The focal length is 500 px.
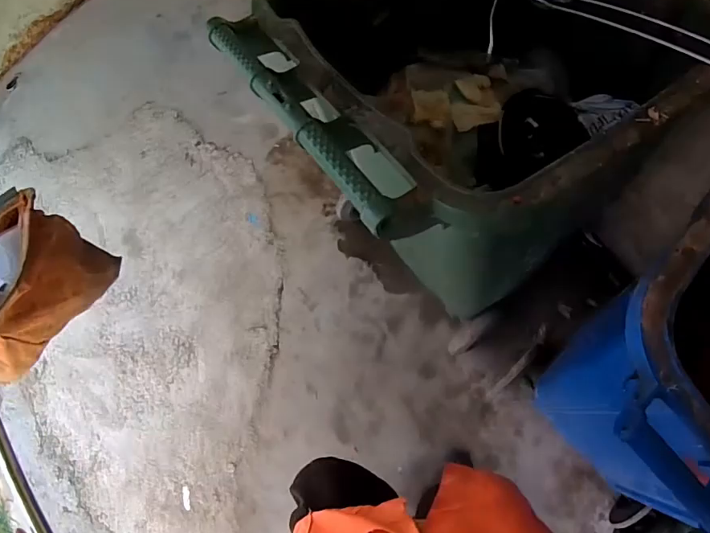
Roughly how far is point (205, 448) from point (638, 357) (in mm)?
1361

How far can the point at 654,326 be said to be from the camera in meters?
0.415

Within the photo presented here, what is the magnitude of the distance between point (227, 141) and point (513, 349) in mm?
1299

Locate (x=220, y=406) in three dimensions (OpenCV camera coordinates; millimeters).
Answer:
(-432, 423, 1476)

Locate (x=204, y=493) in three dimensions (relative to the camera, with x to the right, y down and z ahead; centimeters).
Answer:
(-50.2, 68.7, 139.8)

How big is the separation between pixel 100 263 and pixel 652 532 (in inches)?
62.00

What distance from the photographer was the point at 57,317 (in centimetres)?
83.9

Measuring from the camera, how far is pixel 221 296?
1.607m

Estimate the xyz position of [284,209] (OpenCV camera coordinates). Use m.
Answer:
(-0.244, -0.197, 1.680)

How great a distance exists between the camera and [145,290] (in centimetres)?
163.6

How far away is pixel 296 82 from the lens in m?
0.589

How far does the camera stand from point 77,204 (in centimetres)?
179.5

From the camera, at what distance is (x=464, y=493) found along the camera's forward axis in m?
0.524

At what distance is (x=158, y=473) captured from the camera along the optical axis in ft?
4.724

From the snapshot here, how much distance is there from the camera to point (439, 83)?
1013 mm

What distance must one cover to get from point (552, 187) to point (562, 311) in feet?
3.961

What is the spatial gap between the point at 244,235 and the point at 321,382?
0.572 meters

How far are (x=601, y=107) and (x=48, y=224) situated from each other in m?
1.105
